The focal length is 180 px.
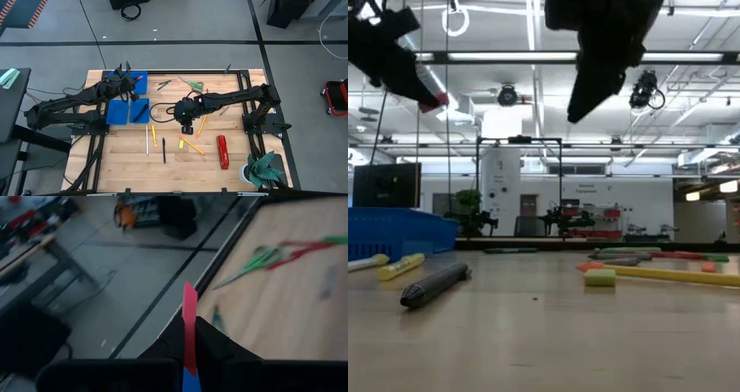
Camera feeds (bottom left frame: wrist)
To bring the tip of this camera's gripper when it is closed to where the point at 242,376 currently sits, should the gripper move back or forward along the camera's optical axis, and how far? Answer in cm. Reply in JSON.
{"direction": "back", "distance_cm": 6.4}

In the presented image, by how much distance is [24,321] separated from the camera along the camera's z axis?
1.621 meters

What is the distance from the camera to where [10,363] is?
1514 millimetres

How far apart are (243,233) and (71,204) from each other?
17.786ft

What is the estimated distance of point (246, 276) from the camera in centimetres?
43.1

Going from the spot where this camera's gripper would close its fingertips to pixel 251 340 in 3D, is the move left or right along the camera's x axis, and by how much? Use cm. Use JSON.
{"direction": "right", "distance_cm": 13.1}

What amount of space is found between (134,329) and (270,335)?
1.506 metres

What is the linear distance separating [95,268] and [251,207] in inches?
113.47

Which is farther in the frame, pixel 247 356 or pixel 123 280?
pixel 123 280

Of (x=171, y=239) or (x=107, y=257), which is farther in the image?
(x=107, y=257)

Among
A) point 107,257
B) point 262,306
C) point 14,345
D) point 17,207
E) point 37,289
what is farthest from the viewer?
point 17,207

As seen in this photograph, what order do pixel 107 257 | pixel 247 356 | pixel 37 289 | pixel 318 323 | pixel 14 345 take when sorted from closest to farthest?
1. pixel 247 356
2. pixel 318 323
3. pixel 14 345
4. pixel 37 289
5. pixel 107 257

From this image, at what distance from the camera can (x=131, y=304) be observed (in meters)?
1.950

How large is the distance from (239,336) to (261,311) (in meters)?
0.072

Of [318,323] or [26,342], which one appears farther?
[26,342]

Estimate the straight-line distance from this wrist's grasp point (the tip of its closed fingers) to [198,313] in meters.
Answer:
0.310

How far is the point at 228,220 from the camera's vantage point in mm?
2313

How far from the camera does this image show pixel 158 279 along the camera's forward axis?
2.085m

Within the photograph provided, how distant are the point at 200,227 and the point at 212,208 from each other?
0.490m

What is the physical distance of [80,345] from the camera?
1.841 metres

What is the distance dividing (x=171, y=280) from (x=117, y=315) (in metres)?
0.720

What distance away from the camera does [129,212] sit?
10.489 feet

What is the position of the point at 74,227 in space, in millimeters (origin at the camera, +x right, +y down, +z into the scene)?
(-2620, -1766, 4557)

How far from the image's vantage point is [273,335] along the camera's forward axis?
0.316 metres

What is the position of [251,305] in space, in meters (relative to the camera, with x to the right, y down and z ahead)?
(0.163, 0.021, 0.371)

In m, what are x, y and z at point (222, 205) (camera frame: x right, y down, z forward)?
(0.727, -1.374, 2.672)

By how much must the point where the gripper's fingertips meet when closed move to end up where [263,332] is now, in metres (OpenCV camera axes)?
(0.155, 0.049, 0.216)
